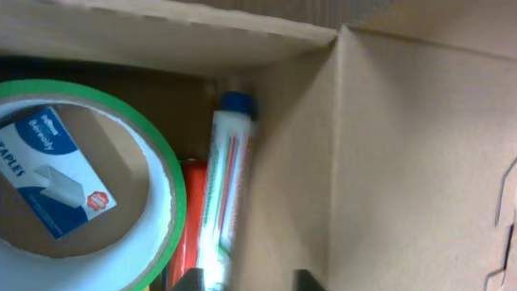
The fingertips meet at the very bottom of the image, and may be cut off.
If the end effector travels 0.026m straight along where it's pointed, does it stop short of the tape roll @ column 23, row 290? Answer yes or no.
No.
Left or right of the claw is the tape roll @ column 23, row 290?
Left.
